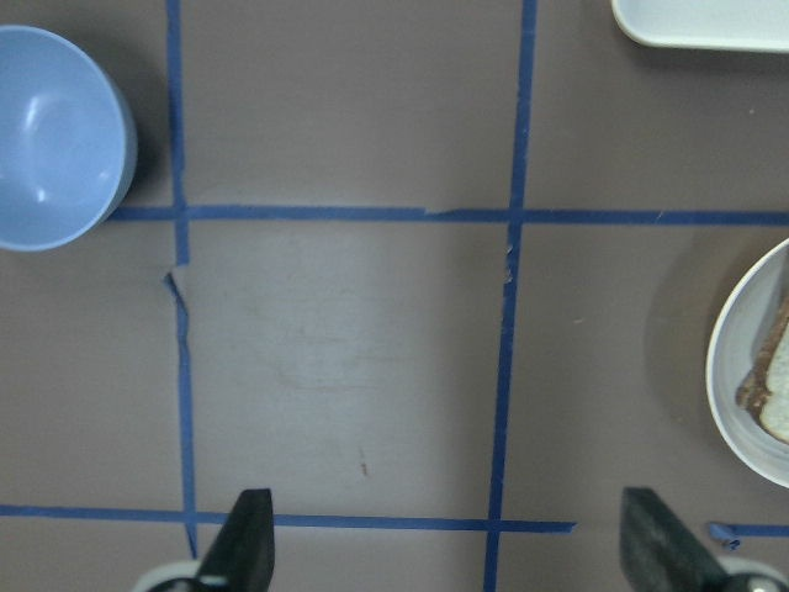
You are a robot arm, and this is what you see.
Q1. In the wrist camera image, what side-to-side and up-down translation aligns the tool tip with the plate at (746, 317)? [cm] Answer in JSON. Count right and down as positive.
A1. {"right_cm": 22.3, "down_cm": -1.8}

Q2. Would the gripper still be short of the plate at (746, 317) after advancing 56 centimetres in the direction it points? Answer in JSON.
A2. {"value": false}

